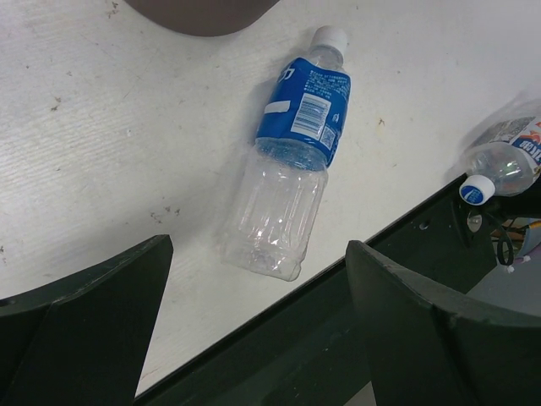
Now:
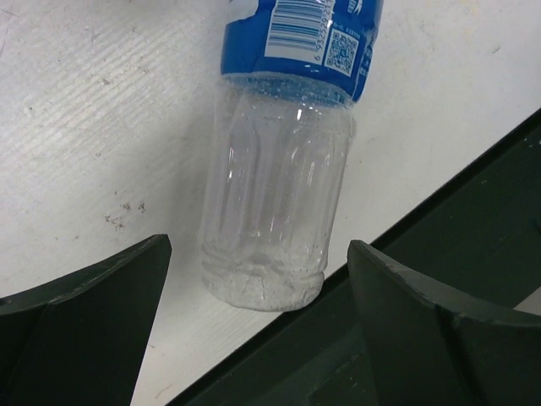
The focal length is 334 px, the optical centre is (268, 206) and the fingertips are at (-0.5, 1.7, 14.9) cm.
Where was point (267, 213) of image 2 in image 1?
[278, 212]
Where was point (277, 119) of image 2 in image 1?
[289, 165]
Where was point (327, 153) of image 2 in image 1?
[313, 188]
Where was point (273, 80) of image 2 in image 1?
[292, 144]
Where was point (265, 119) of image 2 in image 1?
[283, 164]
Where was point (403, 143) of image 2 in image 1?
[343, 207]
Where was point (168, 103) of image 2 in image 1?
[212, 149]
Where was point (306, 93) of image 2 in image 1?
[308, 153]
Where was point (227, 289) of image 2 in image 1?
[247, 257]
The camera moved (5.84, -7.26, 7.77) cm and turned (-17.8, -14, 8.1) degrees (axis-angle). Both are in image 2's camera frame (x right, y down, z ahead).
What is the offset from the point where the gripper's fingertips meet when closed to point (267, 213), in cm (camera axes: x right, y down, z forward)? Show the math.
Match in image 1: (278, 212)
Lens distortion: small
Corrected for the turn = (278, 212) rotated by (17.8, 14, -8.1) degrees = (358, 95)
Parallax in y = 95 - 213 = -118 px
Pixels from centre = 95 - 206 = -111 px
Depth = (focal length * move down - pixels from centre * move ahead) / parallax = (334 * (-7.26) - (-111) * 7.77) / (-118) = (-2424.84 - (-862.47)) / (-118) = -1562.37 / (-118) = 13.2 cm
Right of the camera = (x - centre x) * depth / focal length = (267 - 268) * 13.2 / 334 = 0.0 cm
Down from the camera = (y - centre y) * depth / focal length = (213 - 206) * 13.2 / 334 = 0.3 cm
Offset = (right, down, depth) - fingertips = (0.0, 0.3, 13.2) - (-0.5, 1.7, 14.9) = (0.5, -1.4, -1.7) cm
Would closing now pinch that exact spot? no
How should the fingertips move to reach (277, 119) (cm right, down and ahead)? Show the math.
Match in image 1: (289, 165)
Lens distortion: small
Corrected for the turn = (289, 165) rotated by (17.8, 14, -8.1) degrees = (366, 37)
Parallax in x = 366 - 277 = 89 px
Pixels from centre = 366 - 268 = 98 px
Depth = (focal length * move right - pixels from centre * move ahead) / parallax = (334 * 5.84 - 98 * 7.77) / 89 = (1950.56 - 761.46) / 89 = 1189.1 / 89 = 13.4 cm
Right of the camera = (x - centre x) * depth / focal length = (277 - 268) * 13.4 / 334 = 0.4 cm
Down from the camera = (y - centre y) * depth / focal length = (119 - 206) * 13.4 / 334 = -3.5 cm
Offset = (right, down, depth) - fingertips = (0.4, -3.5, 13.4) - (-0.5, 1.7, 14.9) = (0.9, -5.2, -1.5) cm
Would closing now pinch that exact spot? no
